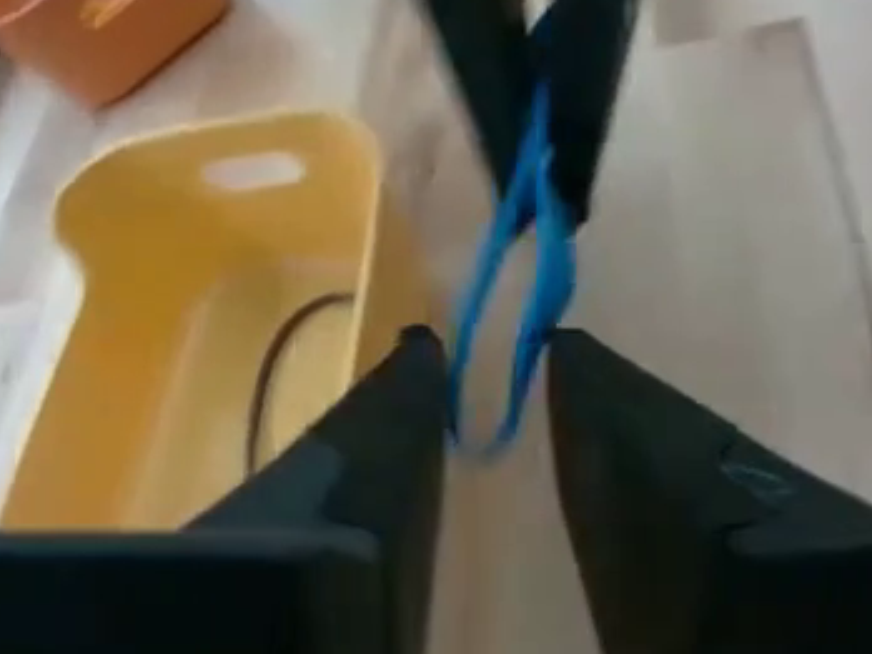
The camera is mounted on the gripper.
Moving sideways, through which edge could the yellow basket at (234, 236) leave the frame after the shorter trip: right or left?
left

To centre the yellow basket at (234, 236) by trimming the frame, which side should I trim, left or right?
right

